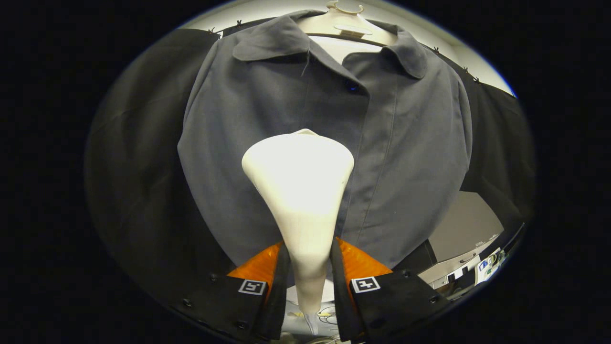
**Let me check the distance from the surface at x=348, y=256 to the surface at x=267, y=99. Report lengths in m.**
approx 0.178 meters

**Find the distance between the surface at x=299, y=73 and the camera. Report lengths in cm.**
Estimated at 12.3 centimeters.

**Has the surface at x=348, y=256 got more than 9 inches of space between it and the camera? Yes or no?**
no

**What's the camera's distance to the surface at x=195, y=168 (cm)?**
16.1 centimeters, roughly.

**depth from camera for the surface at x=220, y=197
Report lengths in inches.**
7.1 inches or so.

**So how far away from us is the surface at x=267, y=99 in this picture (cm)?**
Around 13.6 centimeters.

